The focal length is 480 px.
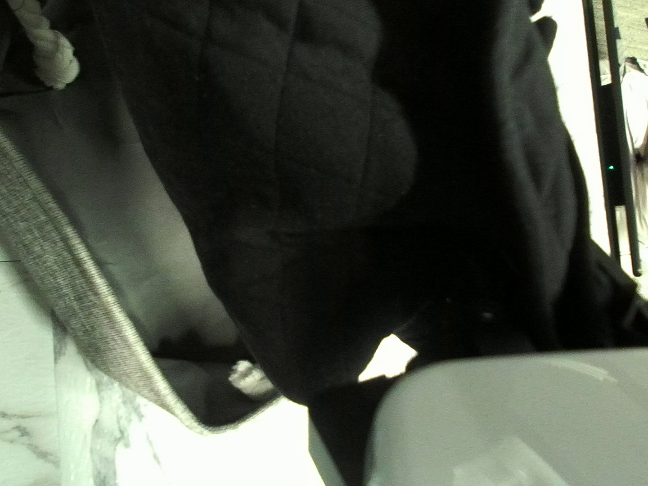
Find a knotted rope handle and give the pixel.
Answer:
(55,61)

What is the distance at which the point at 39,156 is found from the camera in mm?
369

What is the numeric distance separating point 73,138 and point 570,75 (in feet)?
1.88

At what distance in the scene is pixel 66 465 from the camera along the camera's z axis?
0.35m

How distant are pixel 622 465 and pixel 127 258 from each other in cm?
38.4

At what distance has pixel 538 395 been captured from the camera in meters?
0.07

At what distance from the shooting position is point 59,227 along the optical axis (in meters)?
0.27

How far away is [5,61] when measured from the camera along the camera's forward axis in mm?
363

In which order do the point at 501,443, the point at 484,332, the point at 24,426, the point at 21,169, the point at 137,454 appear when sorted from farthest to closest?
the point at 137,454 → the point at 24,426 → the point at 21,169 → the point at 484,332 → the point at 501,443

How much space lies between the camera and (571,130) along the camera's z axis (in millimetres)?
608

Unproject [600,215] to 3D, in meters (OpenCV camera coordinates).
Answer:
(0.344, -0.034, 0.614)

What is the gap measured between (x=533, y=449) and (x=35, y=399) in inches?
15.19

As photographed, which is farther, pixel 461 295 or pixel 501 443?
pixel 461 295

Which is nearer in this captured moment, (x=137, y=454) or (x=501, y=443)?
(x=501, y=443)

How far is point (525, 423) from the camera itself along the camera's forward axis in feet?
0.22

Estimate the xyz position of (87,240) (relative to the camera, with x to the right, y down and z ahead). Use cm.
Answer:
(-18.7, -0.2, 37.9)

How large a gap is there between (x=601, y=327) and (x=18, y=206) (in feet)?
0.97

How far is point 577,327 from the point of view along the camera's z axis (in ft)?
0.39
